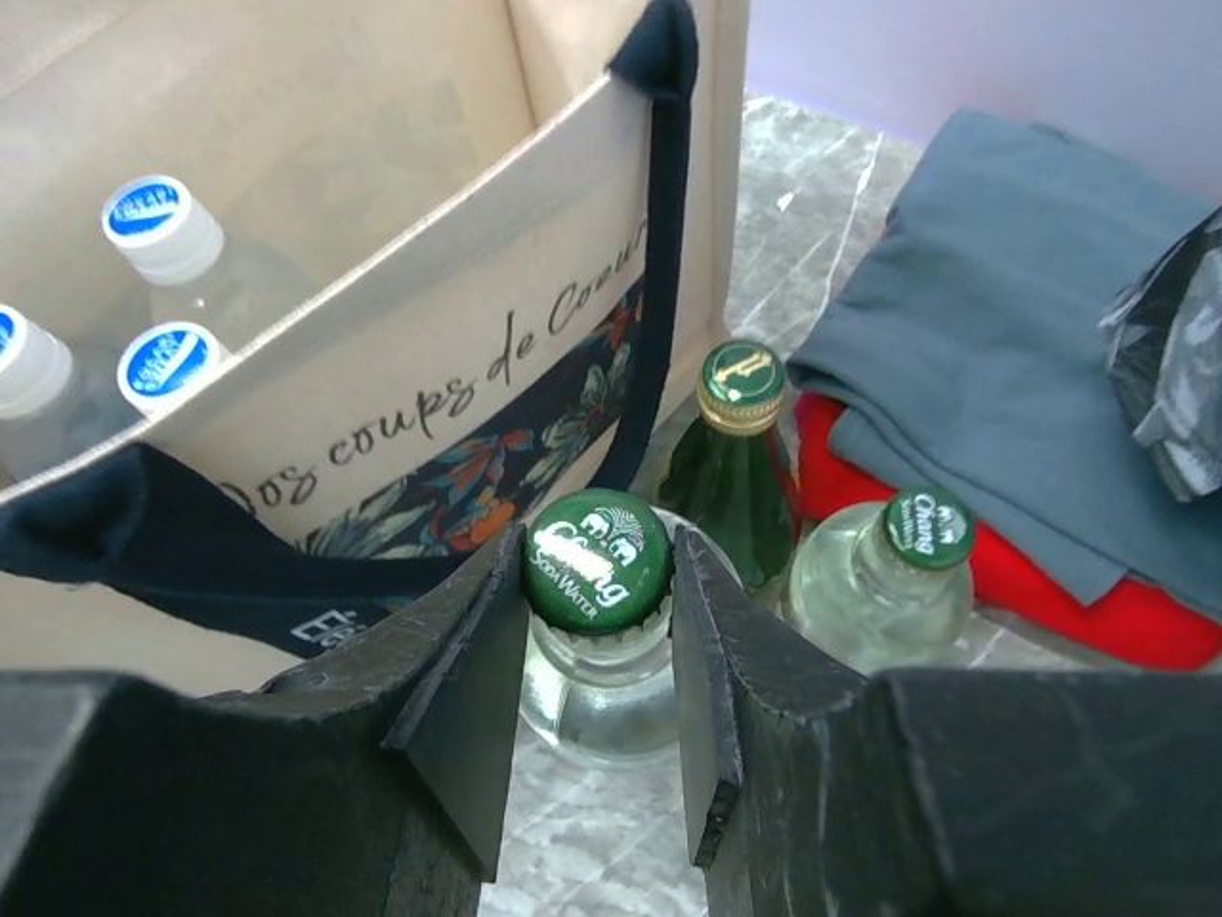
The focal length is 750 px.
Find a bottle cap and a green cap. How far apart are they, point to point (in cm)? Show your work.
Bottle cap: at (155, 220), depth: about 24.5 cm
Green cap: at (600, 564), depth: about 12.8 cm
Offset across the image: about 17.8 cm
Depth offset = 24.5 - 12.8 = 11.7 cm
Distance = sqrt(offset across the image^2 + depth offset^2) = sqrt(17.8^2 + 11.7^2) = 21.3 cm
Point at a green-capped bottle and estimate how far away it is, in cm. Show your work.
Pixel: (728, 482)
Opposite edges: (679, 441), (794, 483)
Apparent size = sqrt((794 - 679)^2 + (483 - 441)^2) = 122 px
Real size: about 4.7 cm
Depth = focal length * real size / apparent size = 750 * 4.7 / 122 = 28.9 cm
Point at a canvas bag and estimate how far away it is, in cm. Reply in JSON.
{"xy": [451, 386], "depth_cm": 23.7}
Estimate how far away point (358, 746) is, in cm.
5.4
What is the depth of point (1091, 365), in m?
0.375
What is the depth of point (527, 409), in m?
0.284
